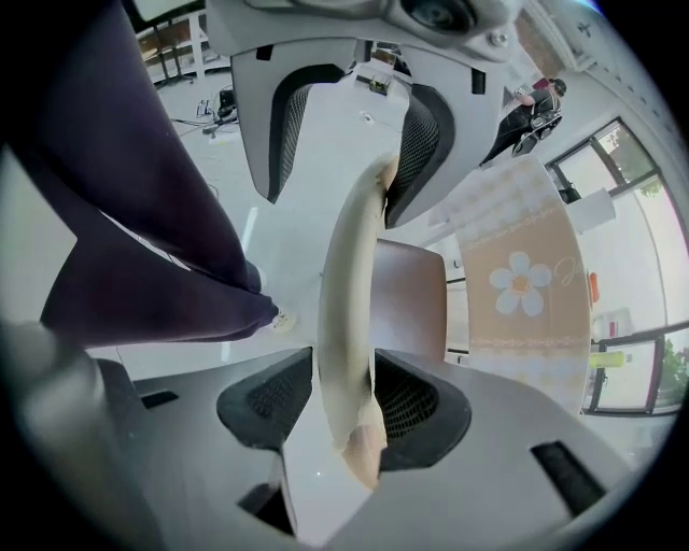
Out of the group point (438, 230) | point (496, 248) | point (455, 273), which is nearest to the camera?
point (496, 248)

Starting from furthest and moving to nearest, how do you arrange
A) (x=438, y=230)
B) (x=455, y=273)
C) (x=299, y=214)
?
(x=455, y=273) → (x=299, y=214) → (x=438, y=230)

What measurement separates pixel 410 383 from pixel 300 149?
1.216m

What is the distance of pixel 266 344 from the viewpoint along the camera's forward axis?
649 mm

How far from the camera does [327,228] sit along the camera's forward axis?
2.746 ft

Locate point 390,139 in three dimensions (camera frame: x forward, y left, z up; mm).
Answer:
(1141, -381, 1146)

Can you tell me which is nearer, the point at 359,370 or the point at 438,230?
the point at 359,370

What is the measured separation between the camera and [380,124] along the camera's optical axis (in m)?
1.168

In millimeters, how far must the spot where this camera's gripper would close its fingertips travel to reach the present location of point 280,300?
674

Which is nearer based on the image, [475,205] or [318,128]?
[475,205]

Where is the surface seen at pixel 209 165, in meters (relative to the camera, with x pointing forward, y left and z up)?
(0.690, 0.813, 0.640)

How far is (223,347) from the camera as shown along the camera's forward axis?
592 millimetres

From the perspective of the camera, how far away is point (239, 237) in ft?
2.312

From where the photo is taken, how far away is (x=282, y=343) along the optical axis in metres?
0.670

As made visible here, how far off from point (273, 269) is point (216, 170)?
27.93 inches

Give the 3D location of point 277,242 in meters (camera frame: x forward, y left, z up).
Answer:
(0.752, 0.335, 0.146)

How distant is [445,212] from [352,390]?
0.715 metres

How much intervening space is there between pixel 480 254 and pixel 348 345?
0.565m

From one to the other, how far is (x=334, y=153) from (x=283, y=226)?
0.633 m

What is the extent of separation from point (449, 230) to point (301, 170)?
851 mm

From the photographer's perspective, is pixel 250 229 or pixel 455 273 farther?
pixel 455 273

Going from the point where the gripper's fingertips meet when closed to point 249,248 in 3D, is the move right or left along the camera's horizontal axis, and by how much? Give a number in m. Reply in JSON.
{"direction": "left", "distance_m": 0.458}

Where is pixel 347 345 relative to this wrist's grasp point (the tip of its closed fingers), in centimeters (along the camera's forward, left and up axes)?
(-3.2, -0.8, 1.8)

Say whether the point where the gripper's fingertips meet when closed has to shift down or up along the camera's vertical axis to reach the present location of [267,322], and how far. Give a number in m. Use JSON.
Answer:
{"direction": "down", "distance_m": 0.140}

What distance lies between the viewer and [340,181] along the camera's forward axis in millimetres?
910

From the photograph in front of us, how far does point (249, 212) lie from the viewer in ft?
2.405

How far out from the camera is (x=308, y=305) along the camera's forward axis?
29.16 inches
